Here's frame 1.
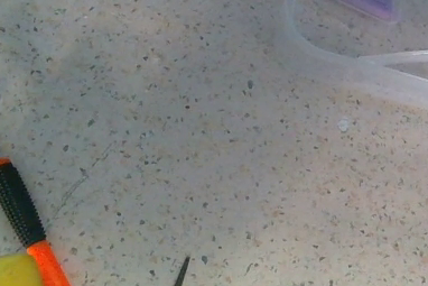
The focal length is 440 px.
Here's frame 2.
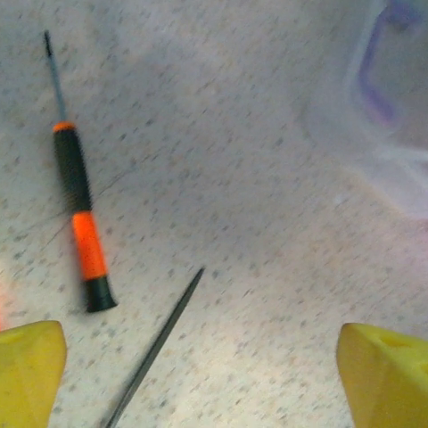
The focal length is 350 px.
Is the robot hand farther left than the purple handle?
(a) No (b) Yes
(b)
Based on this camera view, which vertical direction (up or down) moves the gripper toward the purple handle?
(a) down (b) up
(b)
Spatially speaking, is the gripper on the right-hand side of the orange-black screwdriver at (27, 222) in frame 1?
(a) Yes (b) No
(a)
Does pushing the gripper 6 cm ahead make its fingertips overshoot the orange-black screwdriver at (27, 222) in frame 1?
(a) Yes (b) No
(b)
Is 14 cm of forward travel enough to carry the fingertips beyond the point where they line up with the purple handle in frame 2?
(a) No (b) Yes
(a)
